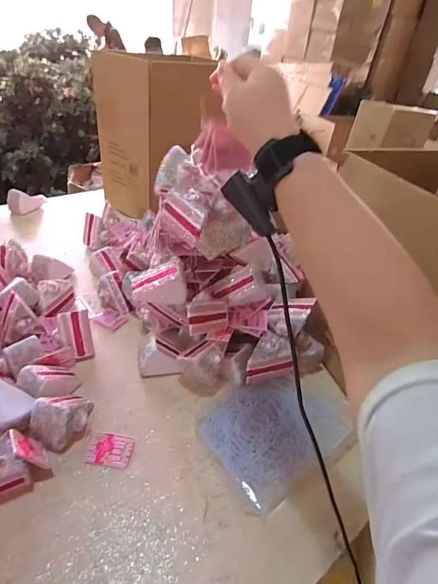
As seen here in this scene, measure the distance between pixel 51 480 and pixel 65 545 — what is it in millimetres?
80

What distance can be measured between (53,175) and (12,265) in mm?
1760

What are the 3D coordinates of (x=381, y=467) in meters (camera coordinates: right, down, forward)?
(0.105, 0.114, 0.225)

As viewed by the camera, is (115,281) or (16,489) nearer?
(16,489)

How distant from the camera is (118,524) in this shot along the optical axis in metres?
0.42

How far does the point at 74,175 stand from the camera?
1480 millimetres

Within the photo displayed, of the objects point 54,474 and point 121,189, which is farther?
point 121,189

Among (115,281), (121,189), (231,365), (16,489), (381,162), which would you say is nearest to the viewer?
(16,489)

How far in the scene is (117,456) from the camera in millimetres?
483

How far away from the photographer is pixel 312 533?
42.8cm

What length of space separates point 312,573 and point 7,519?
365mm

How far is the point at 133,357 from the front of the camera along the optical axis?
63.0cm

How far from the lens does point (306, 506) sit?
45.5 cm

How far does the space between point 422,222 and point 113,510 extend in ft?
1.72

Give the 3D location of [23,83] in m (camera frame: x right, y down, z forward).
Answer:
(-1.192, -1.270, 2.117)

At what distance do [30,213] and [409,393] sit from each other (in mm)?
1077

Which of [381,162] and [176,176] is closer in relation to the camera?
[176,176]

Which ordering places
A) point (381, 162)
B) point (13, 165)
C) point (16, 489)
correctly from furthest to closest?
point (13, 165), point (381, 162), point (16, 489)

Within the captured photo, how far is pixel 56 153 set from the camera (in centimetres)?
219.2

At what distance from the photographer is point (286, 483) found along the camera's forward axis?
1.566 ft

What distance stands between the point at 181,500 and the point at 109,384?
0.23m

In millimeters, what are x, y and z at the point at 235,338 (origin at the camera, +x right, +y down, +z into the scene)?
(30, 85, 636)

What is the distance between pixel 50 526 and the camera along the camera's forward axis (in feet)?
1.35
